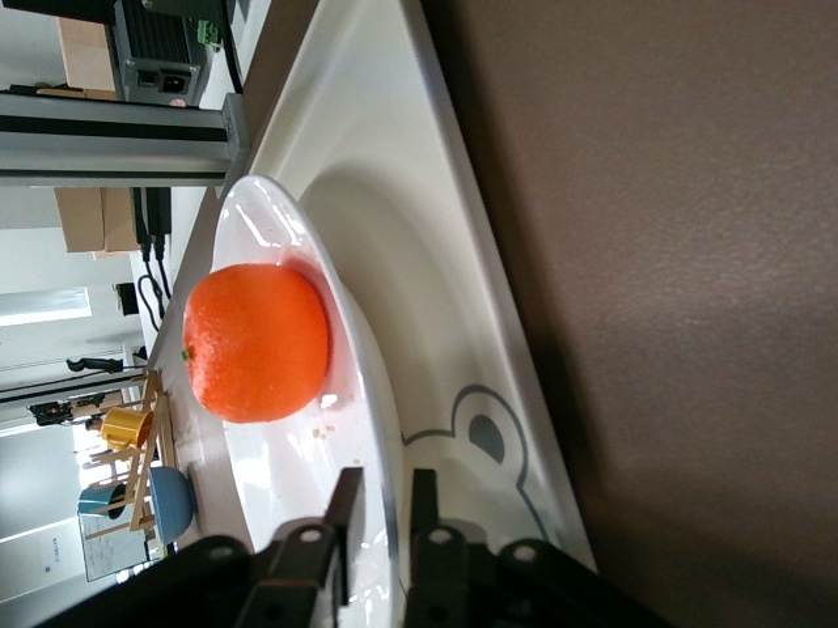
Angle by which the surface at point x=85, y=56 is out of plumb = 12 degrees
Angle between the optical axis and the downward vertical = 57 degrees
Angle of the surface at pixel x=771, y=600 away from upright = 90 degrees
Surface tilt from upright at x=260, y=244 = 54 degrees
